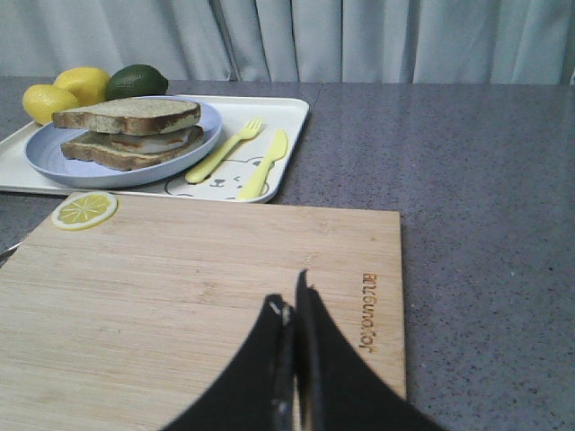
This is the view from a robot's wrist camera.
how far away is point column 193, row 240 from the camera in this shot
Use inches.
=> Estimated at 15.0 in.
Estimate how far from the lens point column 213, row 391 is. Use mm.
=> It's 72 mm away.
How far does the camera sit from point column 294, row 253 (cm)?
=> 36.0 cm, roughly.
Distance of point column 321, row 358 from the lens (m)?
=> Depth: 0.081 m.
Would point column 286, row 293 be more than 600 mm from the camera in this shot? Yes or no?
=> No
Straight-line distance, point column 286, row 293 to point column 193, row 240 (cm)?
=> Approximately 10.3 cm.
